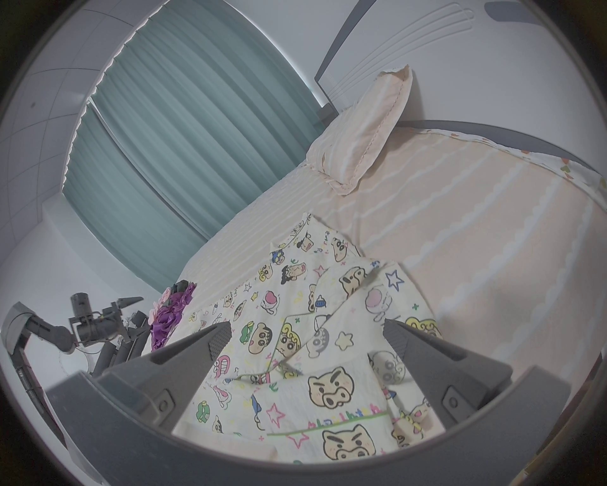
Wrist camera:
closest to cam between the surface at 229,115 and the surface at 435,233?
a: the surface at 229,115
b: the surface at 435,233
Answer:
b
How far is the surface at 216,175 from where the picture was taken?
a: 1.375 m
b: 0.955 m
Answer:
a
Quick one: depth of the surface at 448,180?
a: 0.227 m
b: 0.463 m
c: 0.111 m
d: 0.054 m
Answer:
a
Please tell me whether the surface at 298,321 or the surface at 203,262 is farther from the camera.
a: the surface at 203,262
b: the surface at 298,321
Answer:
a
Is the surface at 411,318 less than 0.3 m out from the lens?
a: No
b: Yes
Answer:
b
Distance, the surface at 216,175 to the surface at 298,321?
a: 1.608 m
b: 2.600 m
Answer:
a
